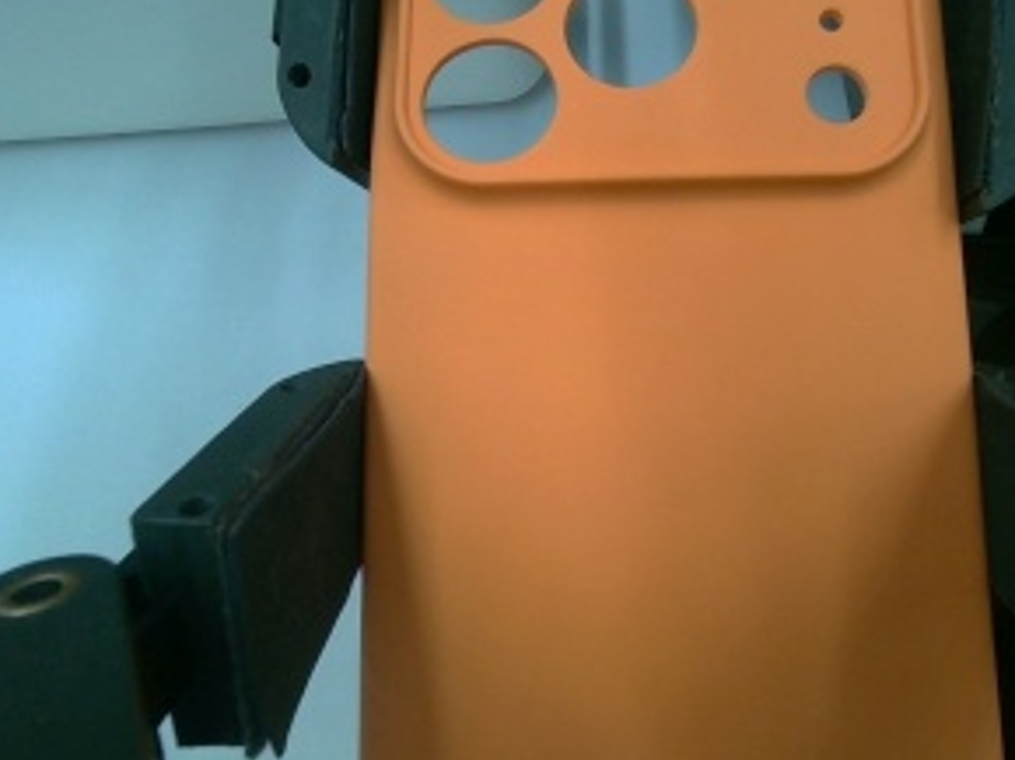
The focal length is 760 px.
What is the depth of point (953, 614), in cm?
8.1
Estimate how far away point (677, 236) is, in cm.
8.8
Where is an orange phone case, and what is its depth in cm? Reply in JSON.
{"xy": [677, 579], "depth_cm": 8.1}
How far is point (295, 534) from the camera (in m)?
0.069
